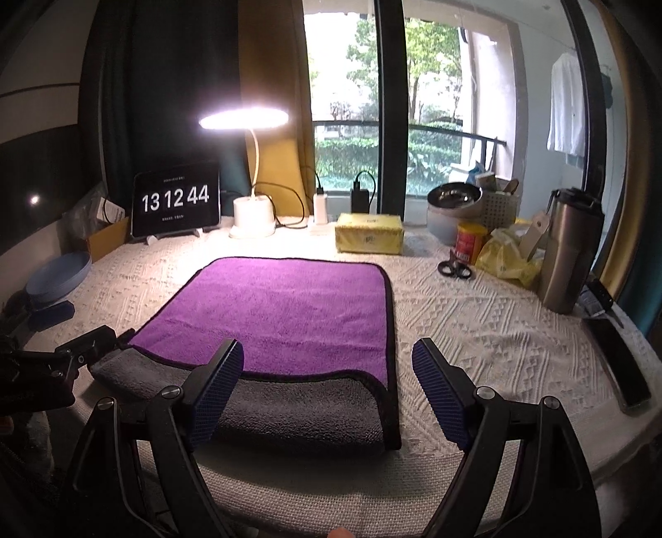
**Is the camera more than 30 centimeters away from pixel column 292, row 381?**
no

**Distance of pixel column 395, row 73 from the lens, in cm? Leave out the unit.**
52.3

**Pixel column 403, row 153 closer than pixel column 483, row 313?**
no

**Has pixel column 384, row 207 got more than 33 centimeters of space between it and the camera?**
yes

